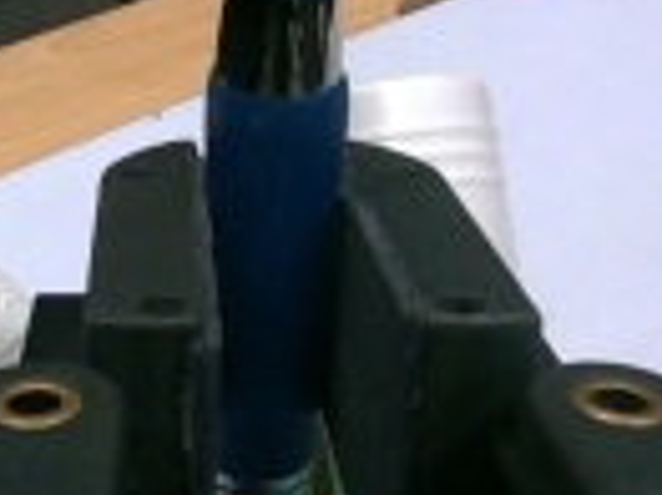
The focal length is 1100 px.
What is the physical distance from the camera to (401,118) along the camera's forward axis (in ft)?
0.413

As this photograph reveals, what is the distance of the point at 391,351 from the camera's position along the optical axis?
8.2cm

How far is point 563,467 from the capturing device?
70mm

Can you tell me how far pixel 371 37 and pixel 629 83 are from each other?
8.4 centimetres

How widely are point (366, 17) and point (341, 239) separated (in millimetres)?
341

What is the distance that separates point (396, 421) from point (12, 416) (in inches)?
1.11

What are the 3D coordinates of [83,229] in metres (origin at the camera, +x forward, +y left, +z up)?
(0.293, 0.068, 0.005)

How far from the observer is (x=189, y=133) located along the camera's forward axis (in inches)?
12.98

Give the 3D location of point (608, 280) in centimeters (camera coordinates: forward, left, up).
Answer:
(29.1, -6.9, -0.9)

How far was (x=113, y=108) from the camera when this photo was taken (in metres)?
0.373

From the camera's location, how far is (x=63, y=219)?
0.973ft

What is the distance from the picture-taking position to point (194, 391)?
7.7cm

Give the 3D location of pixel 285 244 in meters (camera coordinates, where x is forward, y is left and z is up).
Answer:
(0.093, 0.004, 0.000)

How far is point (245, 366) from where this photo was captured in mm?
98

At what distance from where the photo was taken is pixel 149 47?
404 millimetres

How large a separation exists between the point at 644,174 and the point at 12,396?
0.282 metres
